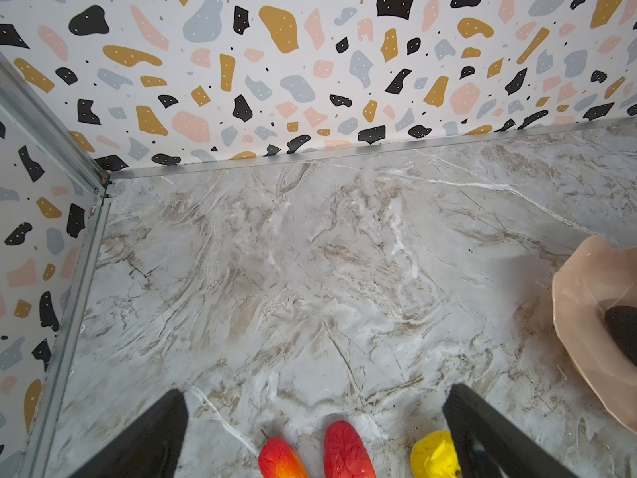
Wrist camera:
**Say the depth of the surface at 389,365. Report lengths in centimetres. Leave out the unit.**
34

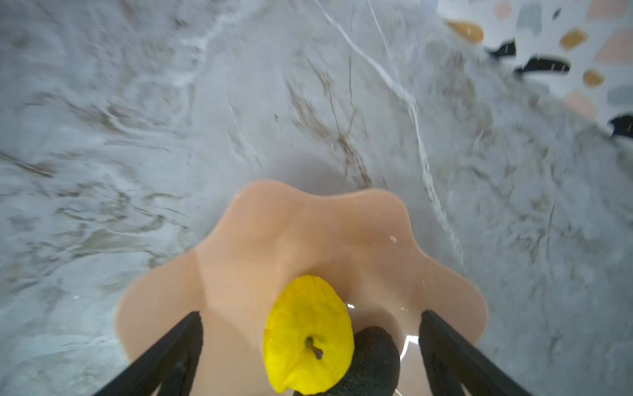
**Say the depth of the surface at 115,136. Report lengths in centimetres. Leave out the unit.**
21

